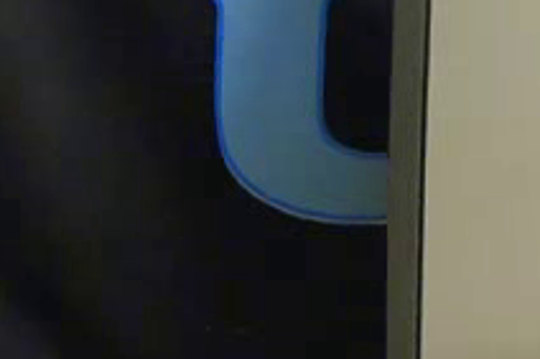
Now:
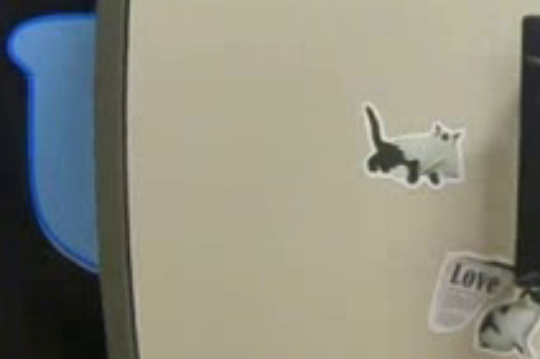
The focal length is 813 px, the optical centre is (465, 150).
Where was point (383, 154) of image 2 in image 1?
out of view
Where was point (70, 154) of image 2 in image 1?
[264, 87]
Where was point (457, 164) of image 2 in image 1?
out of view
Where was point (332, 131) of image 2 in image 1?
out of view
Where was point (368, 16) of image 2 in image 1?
out of view
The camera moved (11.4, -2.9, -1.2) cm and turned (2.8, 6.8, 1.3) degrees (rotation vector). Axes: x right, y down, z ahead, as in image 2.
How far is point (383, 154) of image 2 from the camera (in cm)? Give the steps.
Same point in image 1: out of view, so can't triangulate
Depth by eye ≈ 41.9 cm
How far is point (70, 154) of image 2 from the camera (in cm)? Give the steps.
Same point in image 1: (264, 87)
Lens distortion: too large to triangulate
Depth by eye ≈ 76.6 cm
